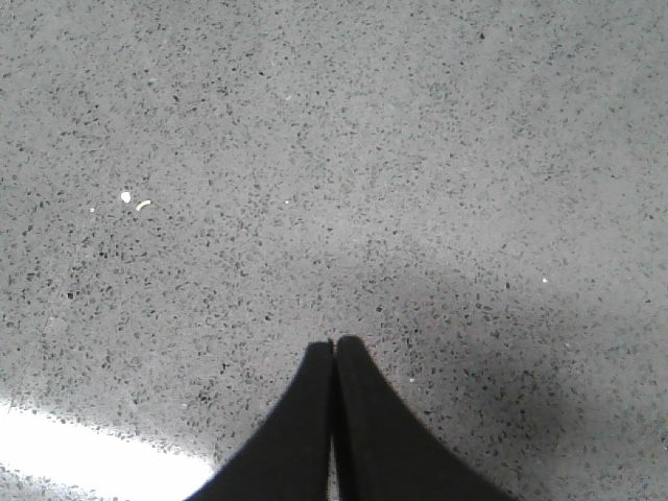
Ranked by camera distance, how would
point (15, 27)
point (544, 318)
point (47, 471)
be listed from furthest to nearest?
point (15, 27)
point (544, 318)
point (47, 471)

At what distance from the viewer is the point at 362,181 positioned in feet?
0.922

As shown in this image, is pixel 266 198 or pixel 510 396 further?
pixel 266 198

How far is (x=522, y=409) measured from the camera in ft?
0.812

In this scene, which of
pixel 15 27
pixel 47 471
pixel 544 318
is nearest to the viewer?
pixel 47 471

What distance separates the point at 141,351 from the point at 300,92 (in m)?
0.164

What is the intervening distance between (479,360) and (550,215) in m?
0.090

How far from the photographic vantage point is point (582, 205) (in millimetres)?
282

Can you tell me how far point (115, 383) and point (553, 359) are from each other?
8.37 inches

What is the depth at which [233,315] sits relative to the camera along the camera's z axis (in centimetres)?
25.5

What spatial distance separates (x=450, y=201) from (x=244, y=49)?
0.150m

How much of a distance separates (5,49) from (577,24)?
1.120 feet

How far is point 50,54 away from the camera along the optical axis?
0.970ft

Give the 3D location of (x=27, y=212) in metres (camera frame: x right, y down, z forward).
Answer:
(-0.160, -0.014, 0.266)

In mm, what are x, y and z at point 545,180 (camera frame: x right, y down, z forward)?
(115, -33, 286)

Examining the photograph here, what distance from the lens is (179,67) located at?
29.8 cm

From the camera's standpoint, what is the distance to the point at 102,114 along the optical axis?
286 mm

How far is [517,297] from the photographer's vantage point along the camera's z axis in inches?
10.41

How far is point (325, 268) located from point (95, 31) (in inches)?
7.72

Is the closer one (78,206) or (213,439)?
(213,439)

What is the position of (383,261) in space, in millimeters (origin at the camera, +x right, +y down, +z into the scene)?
(24, 11, 267)

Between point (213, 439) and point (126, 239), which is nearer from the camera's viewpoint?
point (213, 439)

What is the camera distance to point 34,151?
0.907ft
